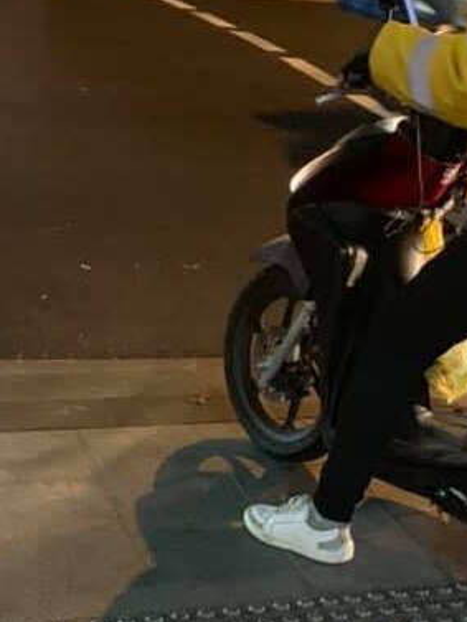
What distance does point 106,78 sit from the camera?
9661mm

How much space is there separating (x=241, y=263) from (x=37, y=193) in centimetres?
133

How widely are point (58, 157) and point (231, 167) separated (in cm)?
107

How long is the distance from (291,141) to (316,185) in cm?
498

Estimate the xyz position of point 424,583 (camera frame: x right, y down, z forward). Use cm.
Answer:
(54, 76, 330)

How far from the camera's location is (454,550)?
348 centimetres

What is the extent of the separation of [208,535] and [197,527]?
0.06m

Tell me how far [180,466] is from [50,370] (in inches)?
38.7

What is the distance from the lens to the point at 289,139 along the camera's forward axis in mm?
8452

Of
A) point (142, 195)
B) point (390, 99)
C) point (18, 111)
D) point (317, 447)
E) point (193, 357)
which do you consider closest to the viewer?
point (390, 99)

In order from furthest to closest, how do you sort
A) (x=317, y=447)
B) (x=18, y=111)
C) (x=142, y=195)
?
(x=18, y=111)
(x=142, y=195)
(x=317, y=447)

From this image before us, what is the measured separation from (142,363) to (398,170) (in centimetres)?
176

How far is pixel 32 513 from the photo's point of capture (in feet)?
11.3

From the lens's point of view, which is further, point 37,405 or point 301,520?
point 37,405

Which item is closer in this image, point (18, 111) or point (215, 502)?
point (215, 502)

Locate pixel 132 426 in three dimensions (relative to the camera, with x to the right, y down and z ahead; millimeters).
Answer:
(-342, 394, 4090)

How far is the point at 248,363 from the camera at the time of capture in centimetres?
401

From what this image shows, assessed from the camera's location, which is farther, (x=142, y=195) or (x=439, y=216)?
(x=142, y=195)

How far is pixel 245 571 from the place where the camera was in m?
3.26

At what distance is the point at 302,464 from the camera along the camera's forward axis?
155 inches

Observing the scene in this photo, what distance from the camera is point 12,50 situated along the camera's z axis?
10322 mm

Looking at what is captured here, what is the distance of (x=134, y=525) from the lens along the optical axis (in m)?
3.44

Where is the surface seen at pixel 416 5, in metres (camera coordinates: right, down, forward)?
(0.47, -0.78, 3.09)
